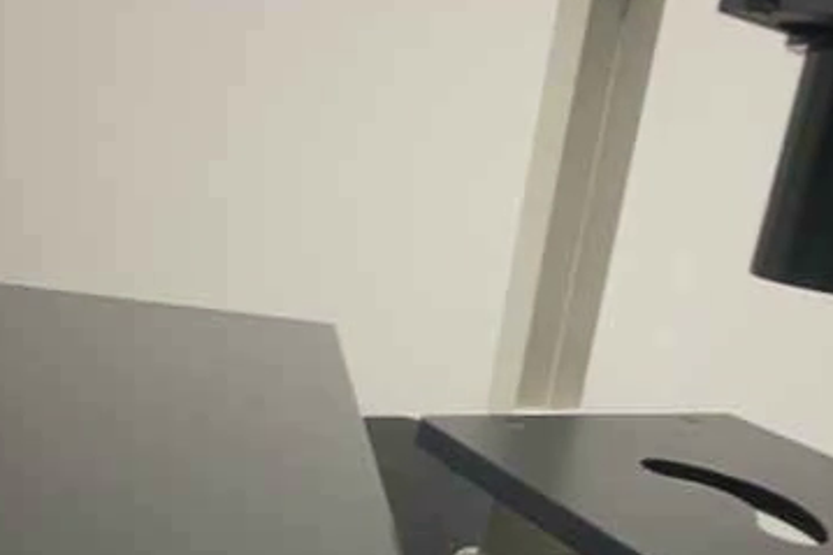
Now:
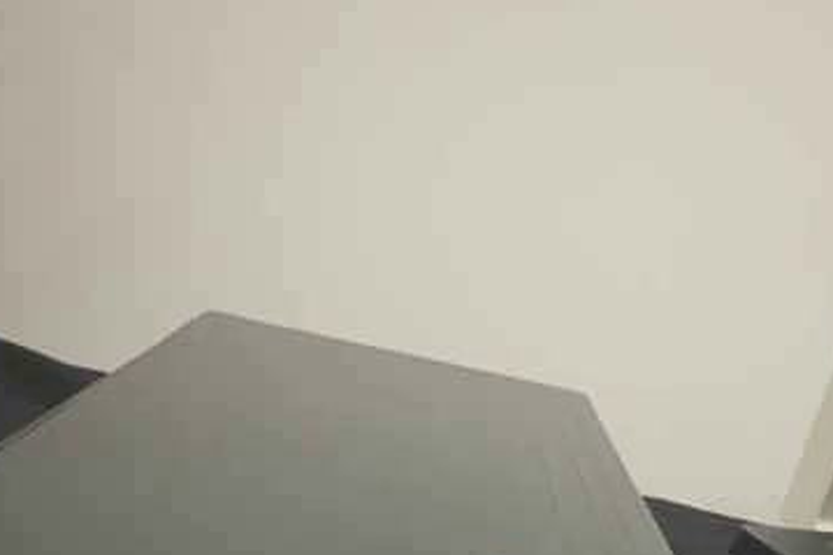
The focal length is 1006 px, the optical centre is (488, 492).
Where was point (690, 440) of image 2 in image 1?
[478, 363]
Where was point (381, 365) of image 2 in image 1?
[110, 311]
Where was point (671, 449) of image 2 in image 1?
[461, 375]
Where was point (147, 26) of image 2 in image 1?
out of view
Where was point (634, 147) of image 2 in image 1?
[380, 76]
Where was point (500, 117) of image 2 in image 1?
[239, 53]
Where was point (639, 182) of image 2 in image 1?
[390, 111]
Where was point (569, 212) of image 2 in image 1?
[325, 147]
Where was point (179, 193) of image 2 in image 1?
out of view
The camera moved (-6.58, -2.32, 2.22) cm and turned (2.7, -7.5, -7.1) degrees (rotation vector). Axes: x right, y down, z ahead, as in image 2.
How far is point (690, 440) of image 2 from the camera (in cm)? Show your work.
Match in image 1: (478, 363)
Lens distortion: small
Without the rotation = (478, 363) rotated by (-2.7, 7.5, 7.1) degrees = (623, 418)
Shift in x = 623 − 690 = -67 px
Pixels from centre = 623 − 488 = 135 px
Depth = (focal length × move right − pixels from centre × move ahead) ÷ shift = (1006 × (-6.58) − 135 × 2.22) ÷ (-67) = (-6619.48 − 299.7) ÷ (-67) = -6919.18 ÷ (-67) = 103.3 cm
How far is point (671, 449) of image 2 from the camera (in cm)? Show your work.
Match in image 1: (461, 375)
Lens distortion: small
Without the rotation = (461, 375) rotated by (-2.7, 7.5, 7.1) degrees = (604, 428)
Shift in x = 604 − 671 = -67 px
Pixels from centre = 604 − 488 = 116 px
Depth = (focal length × move right − pixels from centre × move ahead) ÷ shift = (1006 × (-6.58) − 116 × 2.22) ÷ (-67) = (-6619.48 − 257.52) ÷ (-67) = -6877 ÷ (-67) = 102.6 cm
